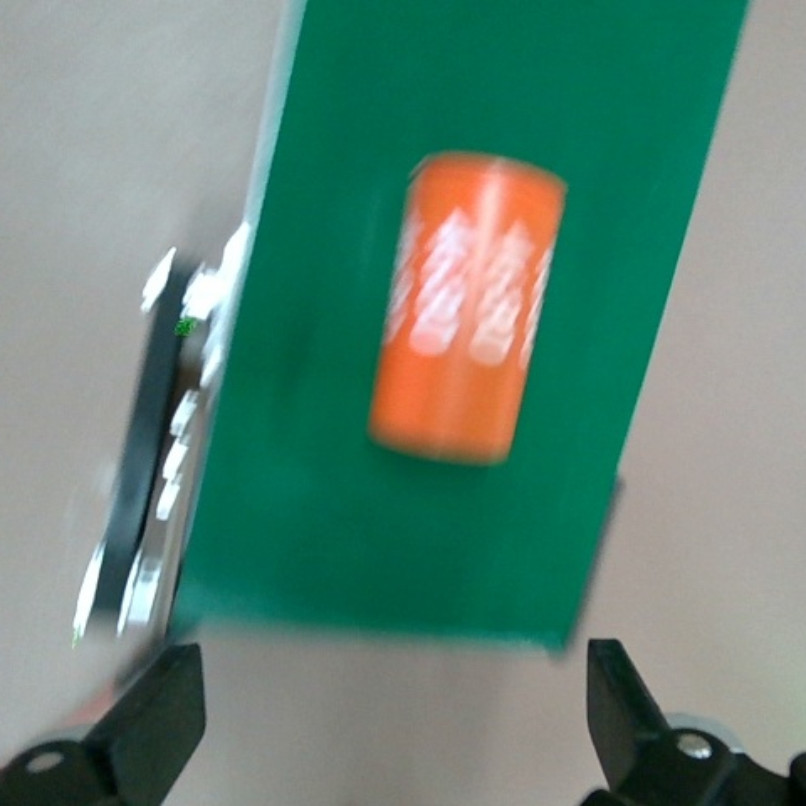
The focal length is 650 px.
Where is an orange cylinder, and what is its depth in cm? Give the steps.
Location: (481, 214)
Endpoints: (392, 292), (538, 323)
Size in pixels = √((538 - 392)² + (323 - 292)²) = 149 px
True size ≈ 4.9 cm
Distance from the camera = focal length × true size / size in pixels = 650 × 4.9 / 149 = 21.4 cm
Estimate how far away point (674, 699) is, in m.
0.369
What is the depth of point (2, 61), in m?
0.231
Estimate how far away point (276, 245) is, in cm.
20.0
